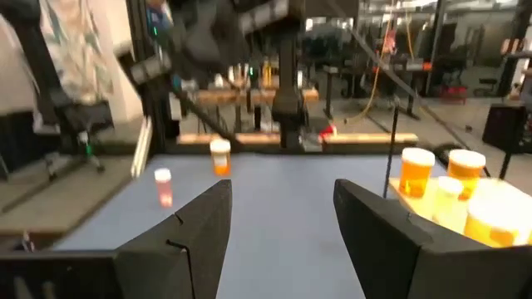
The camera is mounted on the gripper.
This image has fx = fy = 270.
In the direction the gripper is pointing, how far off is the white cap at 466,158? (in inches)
11.0
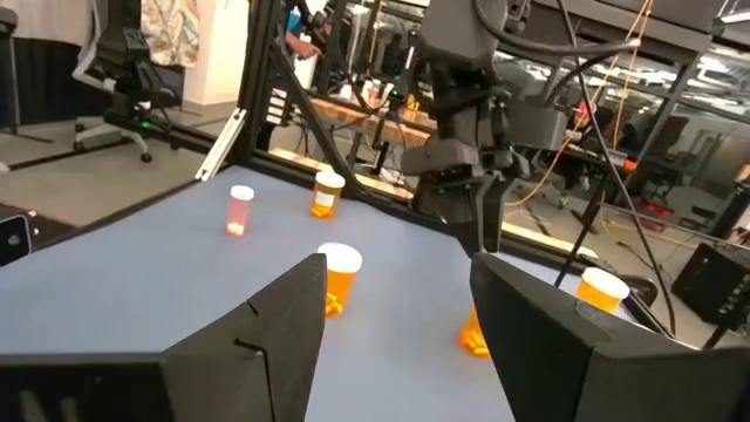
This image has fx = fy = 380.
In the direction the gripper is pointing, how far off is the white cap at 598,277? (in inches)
10.3
